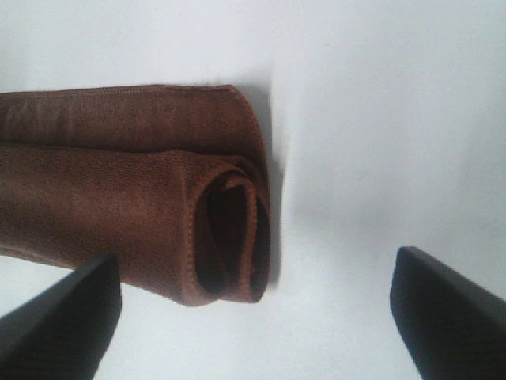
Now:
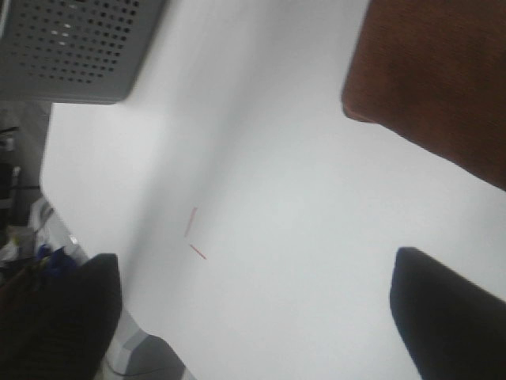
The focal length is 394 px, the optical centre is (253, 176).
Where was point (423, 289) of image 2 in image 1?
on the gripper
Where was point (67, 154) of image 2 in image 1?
out of view
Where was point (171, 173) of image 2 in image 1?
out of view
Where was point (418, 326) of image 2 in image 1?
on the gripper
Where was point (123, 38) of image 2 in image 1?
out of view
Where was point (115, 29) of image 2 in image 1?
out of view
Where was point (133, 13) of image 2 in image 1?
out of view
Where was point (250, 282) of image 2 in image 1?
out of view
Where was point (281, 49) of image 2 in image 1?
out of view
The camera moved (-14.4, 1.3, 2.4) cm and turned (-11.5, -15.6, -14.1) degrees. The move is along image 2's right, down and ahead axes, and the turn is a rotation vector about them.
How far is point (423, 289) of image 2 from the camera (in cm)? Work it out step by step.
Match in image 1: it moves with the camera, so can't triangulate
Depth ≈ 10.2 cm
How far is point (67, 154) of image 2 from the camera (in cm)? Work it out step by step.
Match in image 1: out of view, so can't triangulate
Depth ≈ 62.6 cm
